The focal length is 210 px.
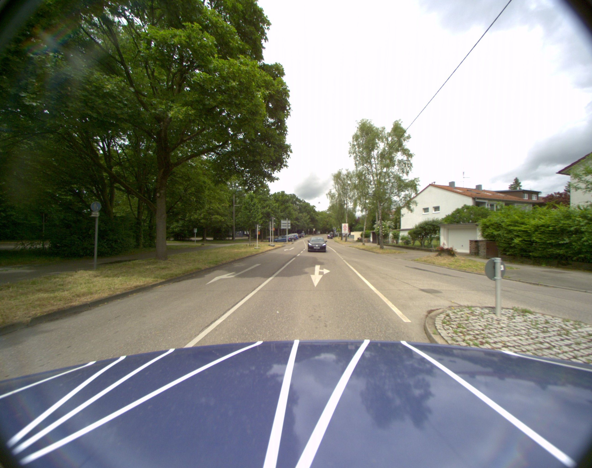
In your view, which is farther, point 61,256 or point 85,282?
point 61,256

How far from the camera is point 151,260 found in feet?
38.6

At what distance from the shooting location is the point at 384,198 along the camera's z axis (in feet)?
66.7

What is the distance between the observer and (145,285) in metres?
6.66

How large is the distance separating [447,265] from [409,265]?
1.85 metres

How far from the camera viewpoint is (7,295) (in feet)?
17.8

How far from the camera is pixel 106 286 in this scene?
20.8 ft

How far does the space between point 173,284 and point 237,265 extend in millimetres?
4778

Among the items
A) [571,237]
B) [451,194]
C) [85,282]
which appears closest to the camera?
[85,282]

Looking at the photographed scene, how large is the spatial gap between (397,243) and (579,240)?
20.5 meters

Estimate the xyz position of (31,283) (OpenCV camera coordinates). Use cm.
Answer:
(-831, 147, 651)

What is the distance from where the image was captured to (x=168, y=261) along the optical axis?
1087 cm

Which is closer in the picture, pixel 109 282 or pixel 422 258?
pixel 109 282

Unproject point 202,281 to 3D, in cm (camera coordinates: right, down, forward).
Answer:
(-376, 177, 822)

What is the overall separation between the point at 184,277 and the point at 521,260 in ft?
57.1

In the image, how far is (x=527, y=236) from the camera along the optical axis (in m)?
11.0

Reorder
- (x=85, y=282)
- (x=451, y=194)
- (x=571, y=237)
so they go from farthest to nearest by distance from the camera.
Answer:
(x=451, y=194), (x=571, y=237), (x=85, y=282)

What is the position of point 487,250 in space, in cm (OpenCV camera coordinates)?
(1252, 94, 1364)

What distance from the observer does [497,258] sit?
1307 centimetres

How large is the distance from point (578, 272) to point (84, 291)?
18527 millimetres

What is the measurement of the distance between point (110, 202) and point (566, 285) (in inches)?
987

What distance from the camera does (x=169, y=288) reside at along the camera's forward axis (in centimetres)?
709

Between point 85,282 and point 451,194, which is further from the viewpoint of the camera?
point 451,194
